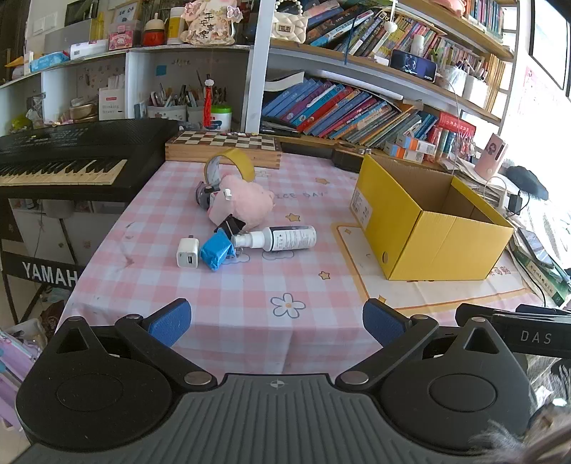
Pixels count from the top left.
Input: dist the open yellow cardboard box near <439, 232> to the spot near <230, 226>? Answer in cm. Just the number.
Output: 28.7
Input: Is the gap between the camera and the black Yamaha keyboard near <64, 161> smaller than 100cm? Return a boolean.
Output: true
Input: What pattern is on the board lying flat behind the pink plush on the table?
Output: It has a checkered pattern of light and dark squares.
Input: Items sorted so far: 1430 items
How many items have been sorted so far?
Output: 1430 items
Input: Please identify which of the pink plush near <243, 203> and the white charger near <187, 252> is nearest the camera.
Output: white charger
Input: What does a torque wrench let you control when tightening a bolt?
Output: How much turning force is applied
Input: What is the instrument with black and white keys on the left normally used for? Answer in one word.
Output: Music
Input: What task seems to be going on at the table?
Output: A robot seems to be set up to pick up the small items on the table, perhaps to put them in the open box.
